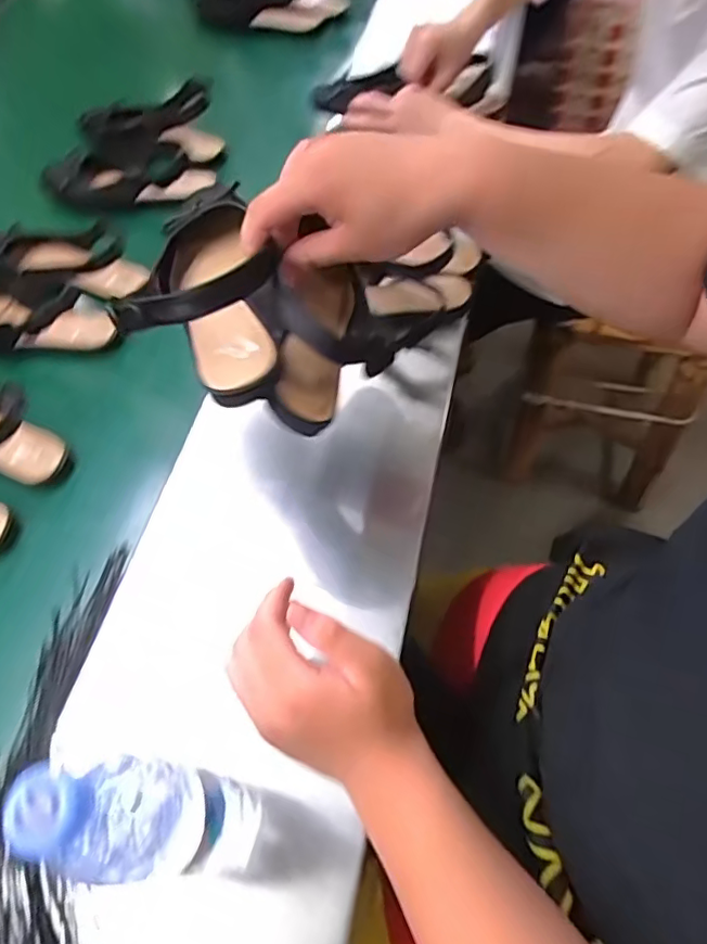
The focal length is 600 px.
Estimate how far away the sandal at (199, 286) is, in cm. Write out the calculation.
Endpoints: (236, 183), (122, 334)
Real size ≈ 14.0 cm
Apparent size = √((236 − 122)² + (334 − 183)²) = 189 px
Depth = focal length × real size ÷ apparent size = 600 × 14.0 ÷ 189 = 44.4 cm
